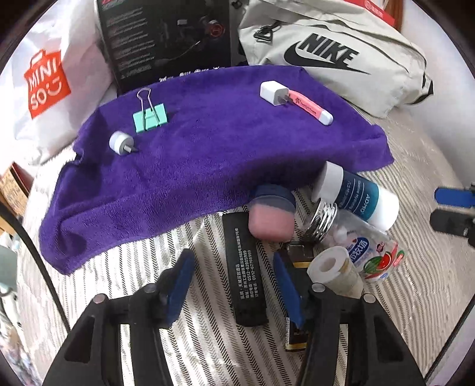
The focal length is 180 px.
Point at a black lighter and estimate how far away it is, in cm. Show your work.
Pixel: (245, 270)
Edges: (227, 271), (259, 267)
Apparent span = √((259 - 227)² + (271 - 267)²) = 32 px
Actual span ≈ 1.9 cm
Depth = focal length · actual span / apparent span = 180 · 1.9 / 32 = 10.7 cm
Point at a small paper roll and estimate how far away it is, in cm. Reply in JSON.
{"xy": [332, 269], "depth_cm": 8.7}
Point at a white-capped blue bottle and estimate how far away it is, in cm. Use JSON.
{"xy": [356, 196], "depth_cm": 11.1}
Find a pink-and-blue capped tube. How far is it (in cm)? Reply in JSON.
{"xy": [272, 212], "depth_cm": 11.8}
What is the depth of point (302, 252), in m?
0.114
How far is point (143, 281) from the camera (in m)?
0.115
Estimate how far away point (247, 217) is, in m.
0.125
